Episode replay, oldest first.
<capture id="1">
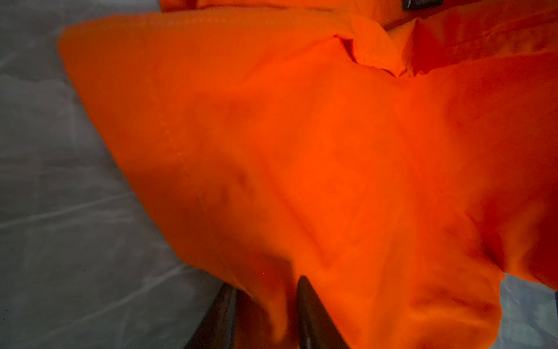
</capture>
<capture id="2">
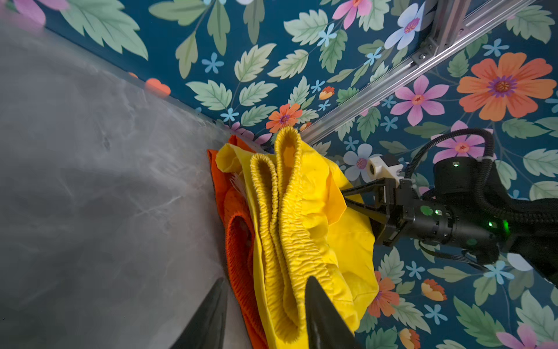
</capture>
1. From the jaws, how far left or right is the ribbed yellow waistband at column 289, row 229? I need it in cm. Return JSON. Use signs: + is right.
{"right_cm": 2.2}
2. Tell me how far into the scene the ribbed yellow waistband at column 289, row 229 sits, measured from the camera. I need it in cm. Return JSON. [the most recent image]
{"estimate_cm": 17.6}
